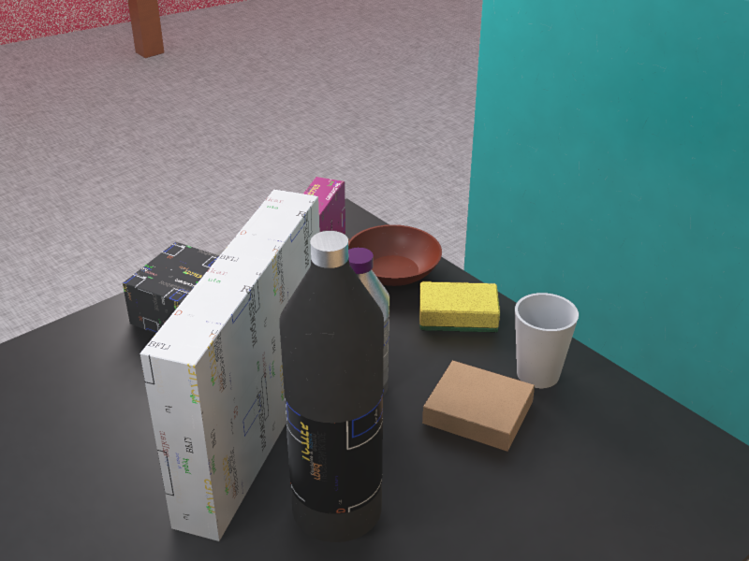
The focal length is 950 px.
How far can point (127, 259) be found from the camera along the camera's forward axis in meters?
2.709

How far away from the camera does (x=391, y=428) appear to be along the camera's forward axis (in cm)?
102.0

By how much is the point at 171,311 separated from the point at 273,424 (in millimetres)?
217

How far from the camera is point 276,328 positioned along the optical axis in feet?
3.088

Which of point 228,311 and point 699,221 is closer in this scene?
point 228,311

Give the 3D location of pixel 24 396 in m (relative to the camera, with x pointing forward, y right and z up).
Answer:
(1.059, -0.391, -0.130)

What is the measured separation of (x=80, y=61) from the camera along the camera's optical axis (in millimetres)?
3897

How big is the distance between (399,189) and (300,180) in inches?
12.86

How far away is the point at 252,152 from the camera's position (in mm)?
3244

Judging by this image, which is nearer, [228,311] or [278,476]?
[228,311]

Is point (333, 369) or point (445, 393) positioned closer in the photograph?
point (333, 369)

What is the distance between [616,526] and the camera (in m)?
0.911

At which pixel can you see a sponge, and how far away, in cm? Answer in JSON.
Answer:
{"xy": [459, 307], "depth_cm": 114.7}

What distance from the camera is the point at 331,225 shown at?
1.094 metres

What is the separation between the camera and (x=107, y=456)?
98.4 cm

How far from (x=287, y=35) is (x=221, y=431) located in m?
3.508

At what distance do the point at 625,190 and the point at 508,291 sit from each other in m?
0.348

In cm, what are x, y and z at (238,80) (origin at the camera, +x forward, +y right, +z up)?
(374.0, -53.8, 78.9)
